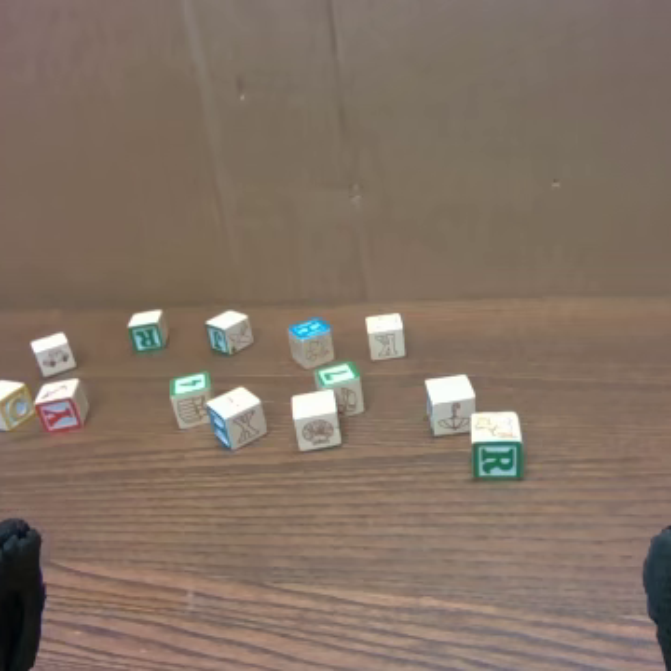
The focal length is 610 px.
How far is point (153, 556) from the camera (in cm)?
35.0
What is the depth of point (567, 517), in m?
0.338
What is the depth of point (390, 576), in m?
0.317
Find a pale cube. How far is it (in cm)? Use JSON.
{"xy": [315, 407], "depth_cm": 41.4}
